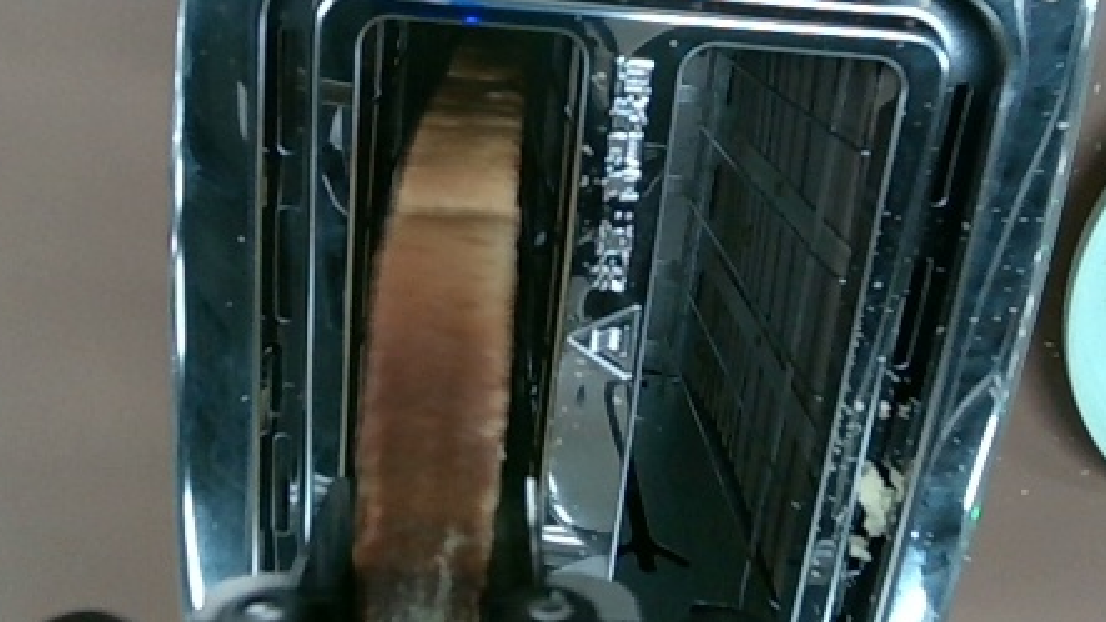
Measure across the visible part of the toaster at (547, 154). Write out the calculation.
Real size ~ 14.7 cm
Opposite edges: (175, 105), (1054, 221)
Apparent size = sqrt((1054 - 175)**2 + (221 - 105)**2) = 887 px
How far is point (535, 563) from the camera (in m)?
0.135
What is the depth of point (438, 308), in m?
0.133
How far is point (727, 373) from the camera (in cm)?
24.7
